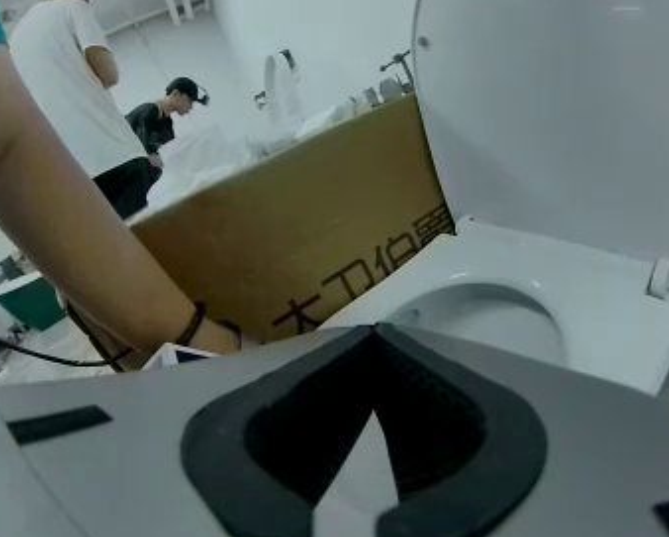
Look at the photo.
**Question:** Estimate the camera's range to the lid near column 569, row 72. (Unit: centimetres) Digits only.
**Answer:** 19

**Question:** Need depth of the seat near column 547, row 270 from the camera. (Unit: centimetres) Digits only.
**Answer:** 30

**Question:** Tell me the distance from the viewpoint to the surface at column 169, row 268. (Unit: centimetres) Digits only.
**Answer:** 38

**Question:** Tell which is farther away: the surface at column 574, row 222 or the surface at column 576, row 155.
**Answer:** surface at column 574, row 222

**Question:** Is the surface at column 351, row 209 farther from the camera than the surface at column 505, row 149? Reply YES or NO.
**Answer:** YES

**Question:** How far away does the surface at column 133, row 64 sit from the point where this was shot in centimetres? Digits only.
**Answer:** 277

